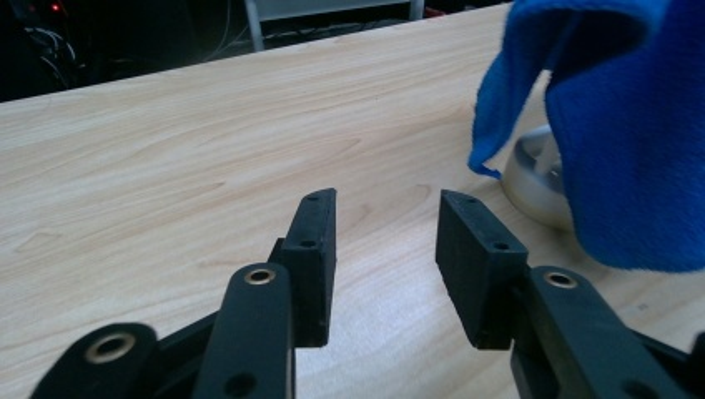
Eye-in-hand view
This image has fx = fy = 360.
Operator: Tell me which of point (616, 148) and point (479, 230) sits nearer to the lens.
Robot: Point (479, 230).
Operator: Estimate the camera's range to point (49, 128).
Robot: 27.1 cm.
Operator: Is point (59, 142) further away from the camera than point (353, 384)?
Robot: Yep.
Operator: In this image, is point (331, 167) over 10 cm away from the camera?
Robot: Yep.
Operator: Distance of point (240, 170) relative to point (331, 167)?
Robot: 6.1 cm.
